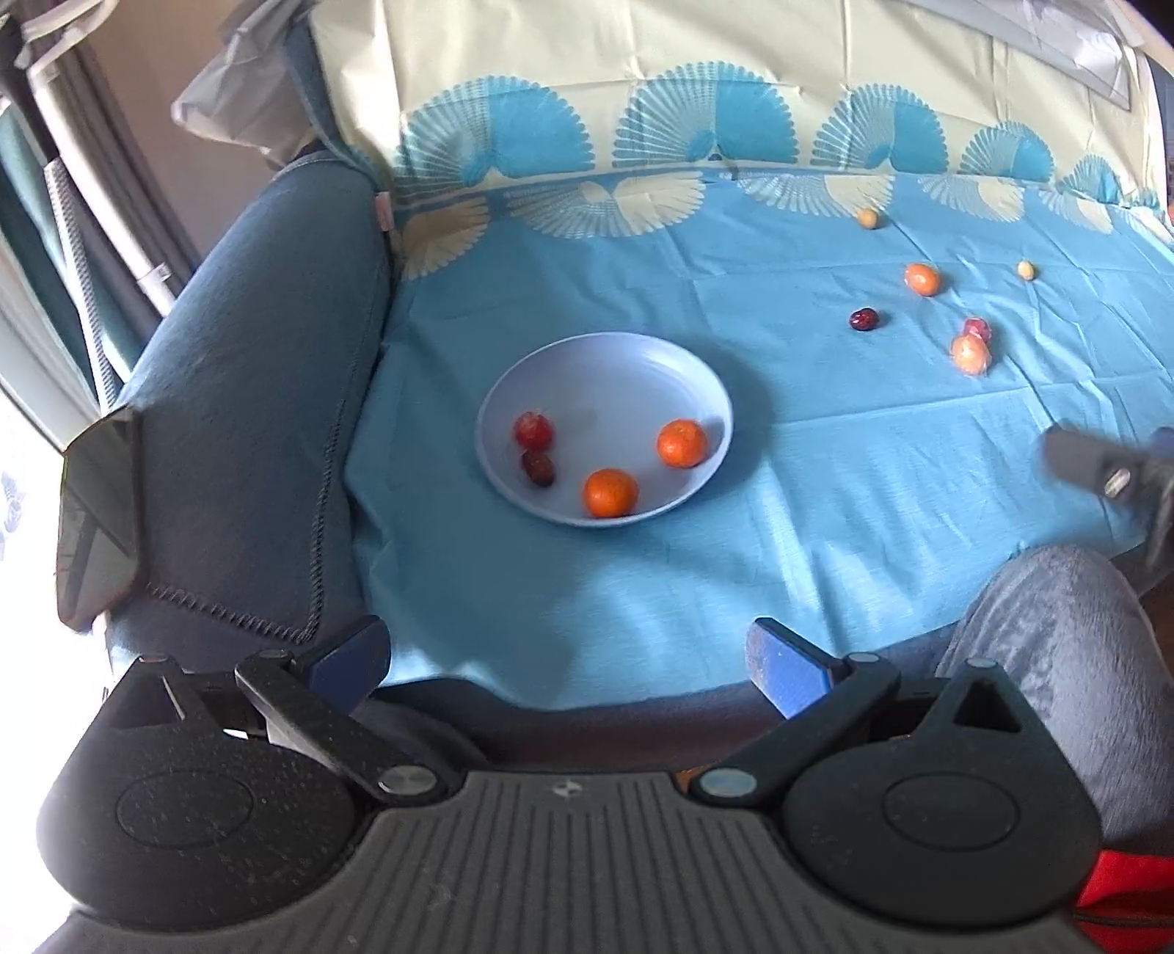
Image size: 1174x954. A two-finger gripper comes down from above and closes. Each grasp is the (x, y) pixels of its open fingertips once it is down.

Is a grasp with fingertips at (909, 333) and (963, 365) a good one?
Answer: No

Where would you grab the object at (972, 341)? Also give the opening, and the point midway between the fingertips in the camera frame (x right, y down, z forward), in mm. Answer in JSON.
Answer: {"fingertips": [[941, 343], [994, 376]], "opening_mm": 64, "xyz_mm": [388, -127, 419]}

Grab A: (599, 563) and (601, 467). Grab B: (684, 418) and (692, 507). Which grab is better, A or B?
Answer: A

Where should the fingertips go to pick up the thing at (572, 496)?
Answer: [[471, 450], [569, 434]]

